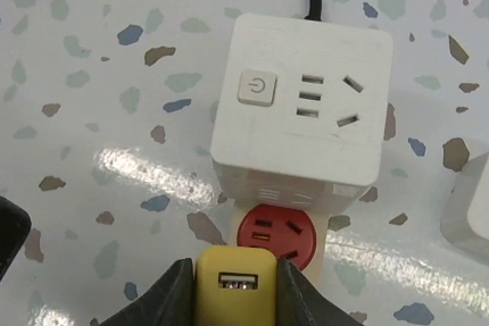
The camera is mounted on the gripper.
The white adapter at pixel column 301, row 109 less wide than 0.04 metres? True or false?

false

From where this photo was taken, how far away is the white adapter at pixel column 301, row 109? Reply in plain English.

The depth is 0.155 metres.

